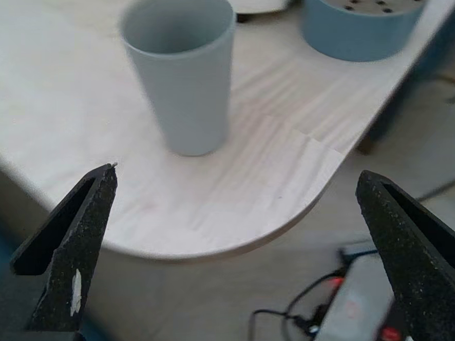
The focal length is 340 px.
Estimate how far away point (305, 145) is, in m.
0.294
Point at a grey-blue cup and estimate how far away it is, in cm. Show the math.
Location: (177, 31)
Edges: (138, 77), (230, 77)
Span in the image = 230 - 138 = 92 px
Physical span: about 6.2 cm
Distance = focal length * physical span / span in the image = 340 * 6.2 / 92 = 22.9 cm
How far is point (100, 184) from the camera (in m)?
0.115
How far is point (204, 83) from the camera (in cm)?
21.9
